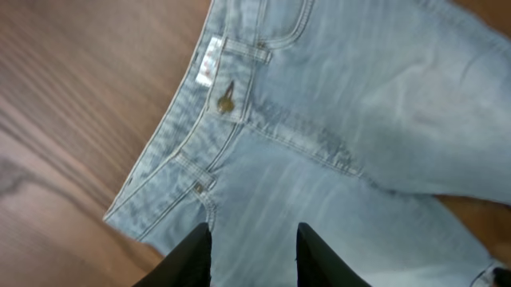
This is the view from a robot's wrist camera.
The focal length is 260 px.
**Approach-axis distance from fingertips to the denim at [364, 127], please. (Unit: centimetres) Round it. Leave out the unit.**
23

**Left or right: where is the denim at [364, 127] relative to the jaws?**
right

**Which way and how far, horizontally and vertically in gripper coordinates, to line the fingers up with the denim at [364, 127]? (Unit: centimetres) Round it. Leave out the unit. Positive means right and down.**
14, 5

